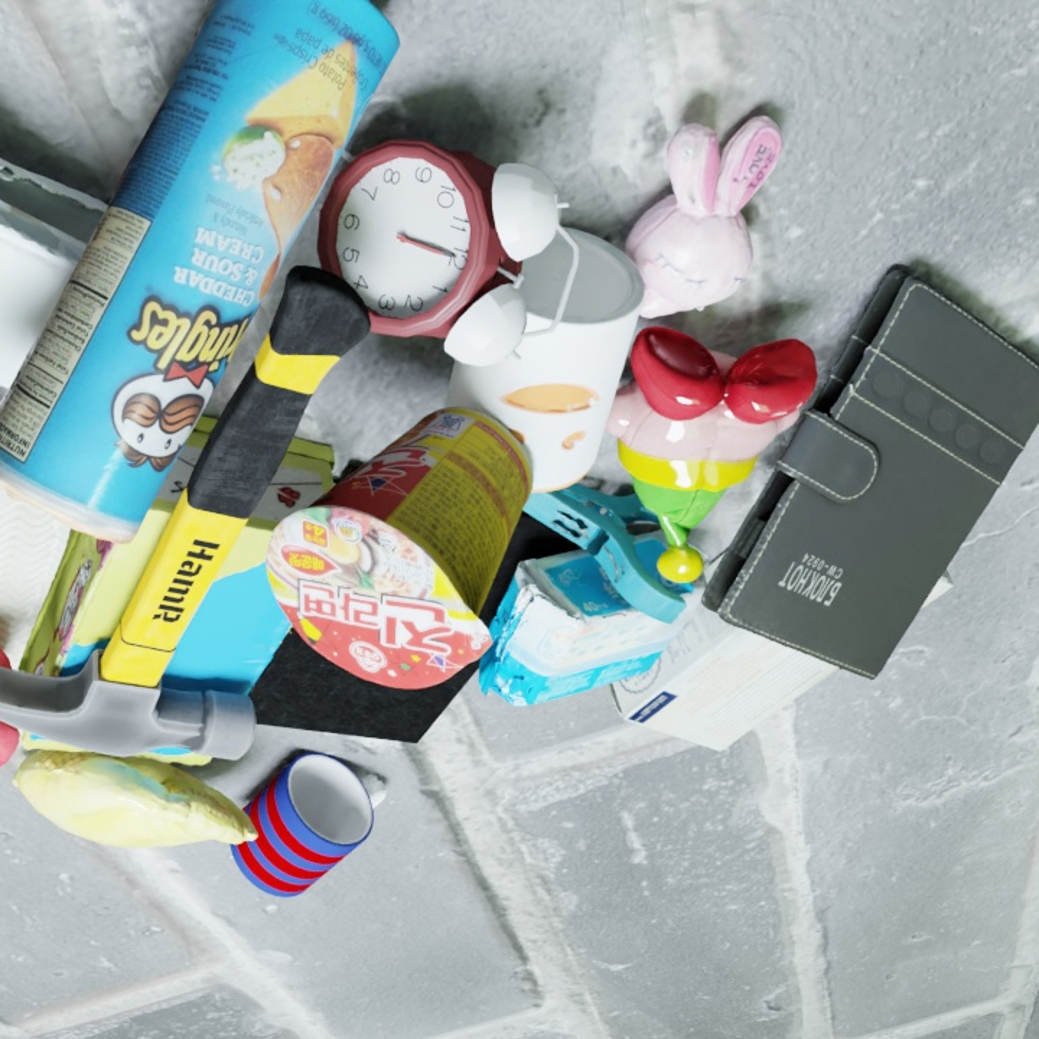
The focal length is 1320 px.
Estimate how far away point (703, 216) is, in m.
0.606
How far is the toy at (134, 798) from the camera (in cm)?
85.2
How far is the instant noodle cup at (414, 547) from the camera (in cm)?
61.5
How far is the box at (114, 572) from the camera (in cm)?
74.3
